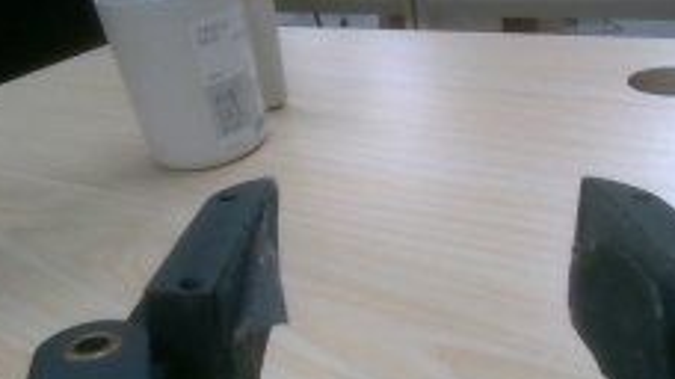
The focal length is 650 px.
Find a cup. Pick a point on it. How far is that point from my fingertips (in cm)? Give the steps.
Where the fingertips would meet: at (419, 221), depth ≈ 11.2 cm
Cup: at (176, 28), depth ≈ 31.8 cm
Forward = object depth - fingertip depth = 31.8 - 11.2 = 20.6 cm
Right of the fingertips ≈ -10.4 cm
Down from the fingertips ≈ -8.3 cm
Distance = √(forward² + right² + down²) = √(20.6² + (-10.4)² + (-8.3)²) = 24.5 cm
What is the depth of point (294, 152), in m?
0.365
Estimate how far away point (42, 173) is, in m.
0.388
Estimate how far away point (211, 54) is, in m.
0.331
